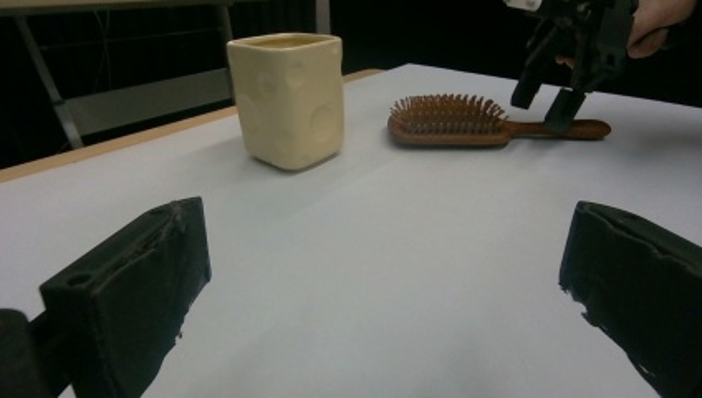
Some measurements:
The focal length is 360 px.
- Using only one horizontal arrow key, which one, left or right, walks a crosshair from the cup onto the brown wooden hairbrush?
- Right.
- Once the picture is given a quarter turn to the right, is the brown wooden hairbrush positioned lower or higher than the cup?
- Lower.
